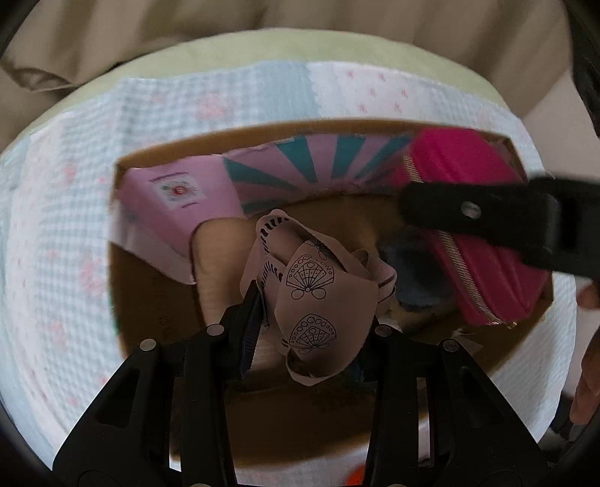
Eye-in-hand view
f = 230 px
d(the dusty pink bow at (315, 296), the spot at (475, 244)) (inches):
2.3
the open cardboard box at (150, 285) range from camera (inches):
4.3
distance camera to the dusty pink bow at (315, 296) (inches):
3.0
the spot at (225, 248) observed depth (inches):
6.7
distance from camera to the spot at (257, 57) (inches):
9.5
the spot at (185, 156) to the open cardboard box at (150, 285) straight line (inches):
2.9
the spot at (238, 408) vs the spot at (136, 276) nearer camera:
spot at (136, 276)
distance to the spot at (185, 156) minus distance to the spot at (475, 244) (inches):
1.4
